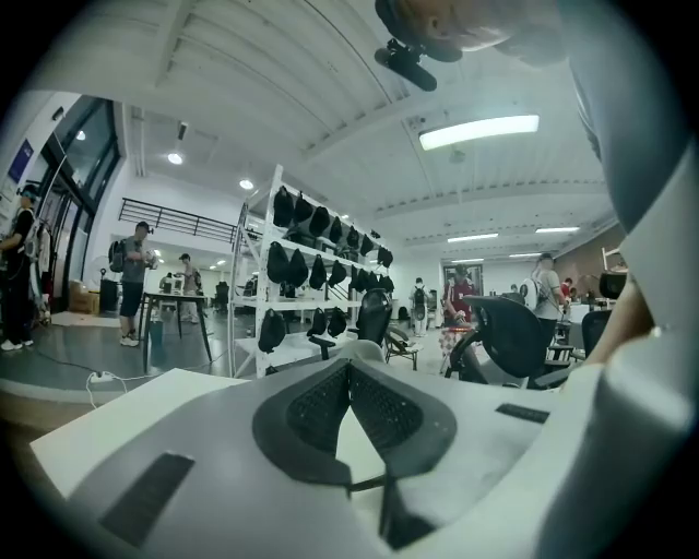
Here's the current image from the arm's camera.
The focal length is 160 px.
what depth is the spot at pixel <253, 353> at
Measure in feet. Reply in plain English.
I'd say 3.2 feet.
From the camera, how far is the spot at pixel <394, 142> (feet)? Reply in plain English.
Its depth is about 5.4 feet.
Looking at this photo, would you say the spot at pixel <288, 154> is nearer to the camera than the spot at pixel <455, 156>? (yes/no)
no
